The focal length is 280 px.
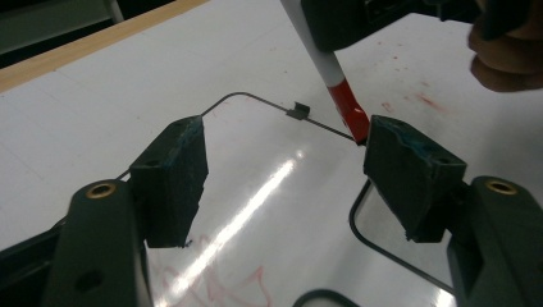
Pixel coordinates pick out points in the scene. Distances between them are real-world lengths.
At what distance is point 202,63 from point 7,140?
202mm

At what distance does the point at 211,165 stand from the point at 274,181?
2.04 inches

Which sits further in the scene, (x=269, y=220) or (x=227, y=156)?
(x=227, y=156)

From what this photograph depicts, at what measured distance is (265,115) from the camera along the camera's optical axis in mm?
262

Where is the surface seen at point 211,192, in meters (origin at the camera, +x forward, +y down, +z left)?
(0.204, 0.028, 0.044)

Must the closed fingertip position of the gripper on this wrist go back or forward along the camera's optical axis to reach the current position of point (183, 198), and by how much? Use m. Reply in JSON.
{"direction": "back", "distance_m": 0.023}

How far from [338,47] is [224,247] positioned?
133mm

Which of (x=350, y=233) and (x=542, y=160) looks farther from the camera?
(x=542, y=160)

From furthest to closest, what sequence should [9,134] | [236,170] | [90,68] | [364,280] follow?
[90,68]
[9,134]
[236,170]
[364,280]

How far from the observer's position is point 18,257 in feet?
0.199

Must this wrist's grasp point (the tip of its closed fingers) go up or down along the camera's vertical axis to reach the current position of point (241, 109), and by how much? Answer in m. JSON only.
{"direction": "up", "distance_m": 0.038}

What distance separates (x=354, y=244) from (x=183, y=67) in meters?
0.272

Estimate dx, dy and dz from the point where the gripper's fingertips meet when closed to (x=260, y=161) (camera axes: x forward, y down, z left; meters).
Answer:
(0.116, 0.011, 0.014)

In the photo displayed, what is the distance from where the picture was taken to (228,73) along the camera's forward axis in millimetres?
320

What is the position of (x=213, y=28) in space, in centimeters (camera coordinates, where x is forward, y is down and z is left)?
(40.1, -18.1, 8.5)

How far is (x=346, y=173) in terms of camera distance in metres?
0.215

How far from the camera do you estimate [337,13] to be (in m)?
0.106

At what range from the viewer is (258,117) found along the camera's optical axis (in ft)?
0.856

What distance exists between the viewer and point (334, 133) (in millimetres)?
246

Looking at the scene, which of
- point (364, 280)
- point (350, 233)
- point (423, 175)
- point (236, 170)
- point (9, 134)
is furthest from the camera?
point (9, 134)

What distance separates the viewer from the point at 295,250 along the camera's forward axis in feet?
0.571

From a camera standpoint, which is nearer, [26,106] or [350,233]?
[350,233]

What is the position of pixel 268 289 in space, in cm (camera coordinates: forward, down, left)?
(15.8, 7.8, 0.2)

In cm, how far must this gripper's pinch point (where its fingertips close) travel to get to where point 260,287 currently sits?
9.7

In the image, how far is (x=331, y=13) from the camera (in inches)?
4.16

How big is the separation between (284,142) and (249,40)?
20.4cm

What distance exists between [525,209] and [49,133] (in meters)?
0.324
